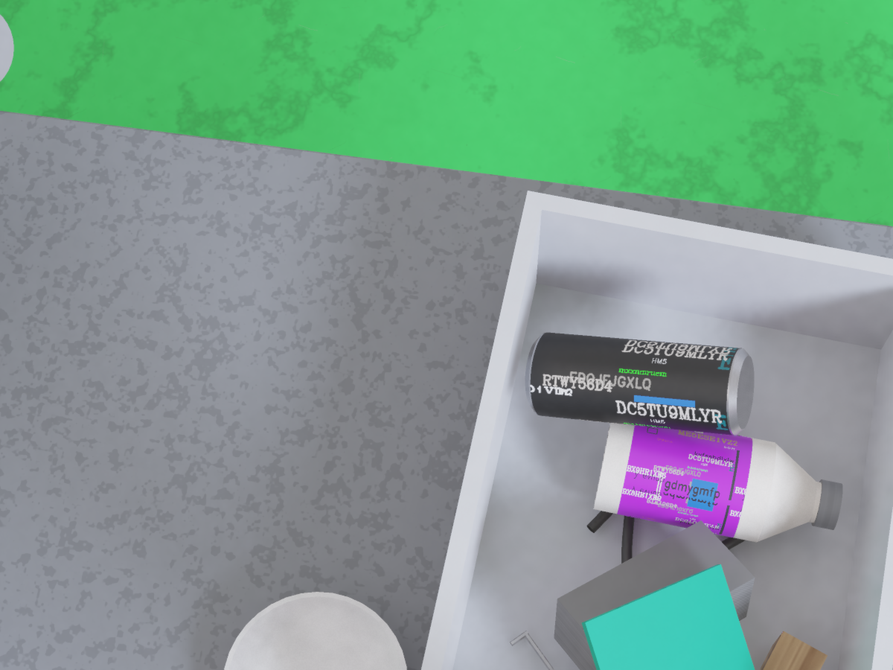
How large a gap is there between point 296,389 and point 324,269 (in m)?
0.09

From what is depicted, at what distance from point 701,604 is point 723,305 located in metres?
0.23

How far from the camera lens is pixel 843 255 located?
108.2cm

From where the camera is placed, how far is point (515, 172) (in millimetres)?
2121

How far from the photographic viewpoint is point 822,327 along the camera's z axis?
3.839 feet

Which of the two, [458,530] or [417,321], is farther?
[417,321]

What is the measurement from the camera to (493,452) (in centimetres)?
109.4

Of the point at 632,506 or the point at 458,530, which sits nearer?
the point at 458,530

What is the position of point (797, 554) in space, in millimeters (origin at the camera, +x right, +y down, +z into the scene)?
(227, 142, 1133)

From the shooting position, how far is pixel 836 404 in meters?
1.17

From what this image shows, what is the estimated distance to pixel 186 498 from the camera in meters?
1.16

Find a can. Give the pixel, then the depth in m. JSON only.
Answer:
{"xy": [641, 383], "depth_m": 1.058}

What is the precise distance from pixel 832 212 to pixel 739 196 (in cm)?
11.2

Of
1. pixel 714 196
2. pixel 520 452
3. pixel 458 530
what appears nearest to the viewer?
pixel 458 530

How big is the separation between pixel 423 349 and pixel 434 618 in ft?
0.80

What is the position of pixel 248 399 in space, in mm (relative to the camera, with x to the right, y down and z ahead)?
(-134, 43, 1182)

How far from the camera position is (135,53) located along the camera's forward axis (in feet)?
7.19

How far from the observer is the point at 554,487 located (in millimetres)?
1152
